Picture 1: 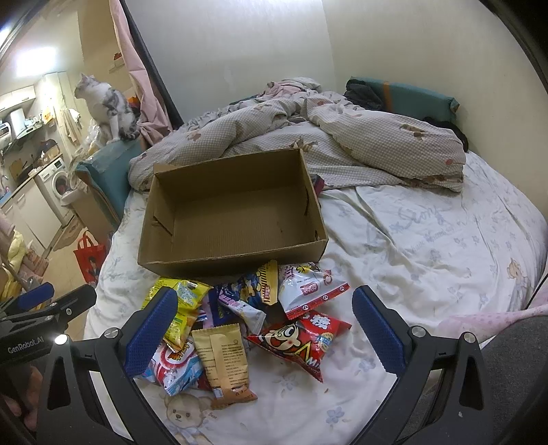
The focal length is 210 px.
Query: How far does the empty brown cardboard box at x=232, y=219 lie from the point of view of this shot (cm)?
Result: 41.1 centimeters.
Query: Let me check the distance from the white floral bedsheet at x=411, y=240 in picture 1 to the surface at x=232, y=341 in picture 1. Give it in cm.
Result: 33.2 centimeters.
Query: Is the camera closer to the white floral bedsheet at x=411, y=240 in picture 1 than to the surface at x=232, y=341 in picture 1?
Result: No.
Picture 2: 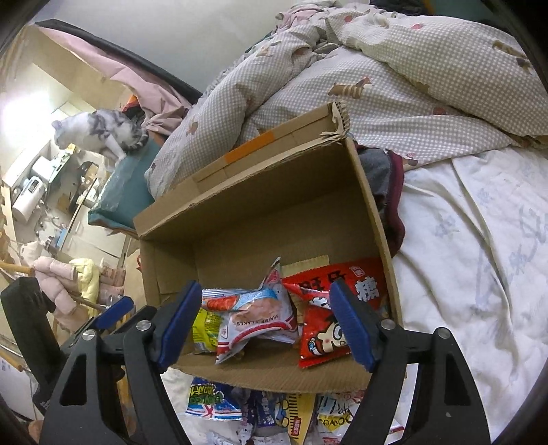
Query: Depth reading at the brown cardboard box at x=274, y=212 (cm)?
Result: 26.9 centimeters.
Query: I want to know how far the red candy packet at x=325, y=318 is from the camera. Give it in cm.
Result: 17.4 centimeters.
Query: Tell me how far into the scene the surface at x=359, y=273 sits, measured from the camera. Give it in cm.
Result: 17.4 centimeters.
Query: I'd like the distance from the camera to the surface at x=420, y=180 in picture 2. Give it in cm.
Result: 20.5 centimeters.
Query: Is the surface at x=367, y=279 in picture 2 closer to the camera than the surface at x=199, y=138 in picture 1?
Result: Yes.
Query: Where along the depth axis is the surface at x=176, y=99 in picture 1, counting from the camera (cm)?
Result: 132.1 centimeters.
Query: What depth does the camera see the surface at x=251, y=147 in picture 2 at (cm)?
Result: 33.8 centimeters.
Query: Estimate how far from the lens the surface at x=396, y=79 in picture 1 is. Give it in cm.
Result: 87.0 centimeters.
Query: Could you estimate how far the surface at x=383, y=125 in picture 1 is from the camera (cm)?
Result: 42.2 centimeters.
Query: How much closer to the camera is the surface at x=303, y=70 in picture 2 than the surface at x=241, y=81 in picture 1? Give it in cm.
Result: 98.5 centimeters.
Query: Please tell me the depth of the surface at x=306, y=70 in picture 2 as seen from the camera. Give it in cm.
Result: 37.3 centimeters.
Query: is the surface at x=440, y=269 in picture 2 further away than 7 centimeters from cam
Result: Yes.
